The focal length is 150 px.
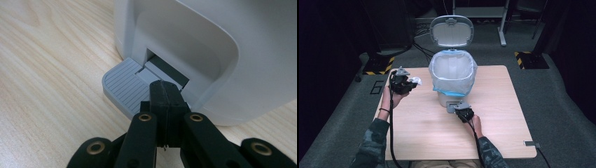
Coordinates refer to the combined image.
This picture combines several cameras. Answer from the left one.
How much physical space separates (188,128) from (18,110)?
11.1 cm

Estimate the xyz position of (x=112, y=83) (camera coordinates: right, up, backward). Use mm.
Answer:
(-27, 0, -117)

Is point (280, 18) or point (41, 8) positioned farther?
point (41, 8)

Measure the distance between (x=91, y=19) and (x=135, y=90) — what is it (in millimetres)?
116

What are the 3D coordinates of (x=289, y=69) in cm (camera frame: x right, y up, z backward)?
(5.8, 0.6, -6.2)

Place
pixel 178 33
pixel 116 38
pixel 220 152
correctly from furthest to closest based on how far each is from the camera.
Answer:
pixel 116 38 > pixel 178 33 > pixel 220 152

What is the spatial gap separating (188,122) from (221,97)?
38 millimetres

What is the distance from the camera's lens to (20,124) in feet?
0.318

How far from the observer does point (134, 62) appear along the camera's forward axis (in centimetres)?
13.2

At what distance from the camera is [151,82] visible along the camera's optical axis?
0.410 feet

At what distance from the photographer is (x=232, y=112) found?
0.098m

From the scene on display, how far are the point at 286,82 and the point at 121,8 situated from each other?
103 millimetres

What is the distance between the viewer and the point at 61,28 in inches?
6.26

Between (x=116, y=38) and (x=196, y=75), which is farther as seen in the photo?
(x=116, y=38)

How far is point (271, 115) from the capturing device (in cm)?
14.5

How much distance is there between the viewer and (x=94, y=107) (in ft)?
0.373

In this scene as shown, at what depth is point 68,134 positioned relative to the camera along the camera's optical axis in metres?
0.099
